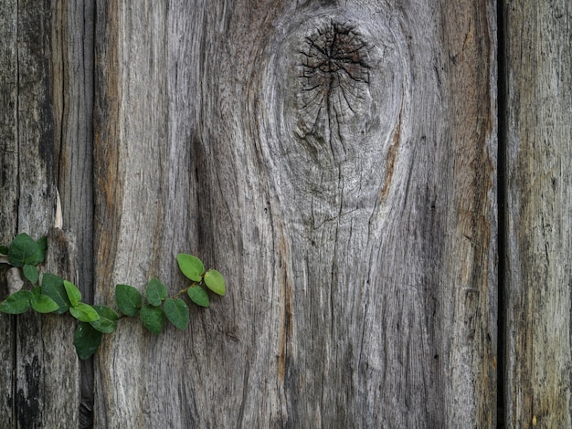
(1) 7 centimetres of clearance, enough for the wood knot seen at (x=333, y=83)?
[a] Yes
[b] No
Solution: a
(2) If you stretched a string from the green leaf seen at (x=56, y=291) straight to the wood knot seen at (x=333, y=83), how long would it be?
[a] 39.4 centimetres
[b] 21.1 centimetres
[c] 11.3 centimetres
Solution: b
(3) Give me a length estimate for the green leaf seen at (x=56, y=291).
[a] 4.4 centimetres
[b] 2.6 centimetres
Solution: b
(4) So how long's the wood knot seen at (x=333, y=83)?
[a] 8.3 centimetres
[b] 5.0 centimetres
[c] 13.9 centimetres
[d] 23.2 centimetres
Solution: a
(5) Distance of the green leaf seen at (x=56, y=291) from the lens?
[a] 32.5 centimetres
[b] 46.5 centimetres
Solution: b
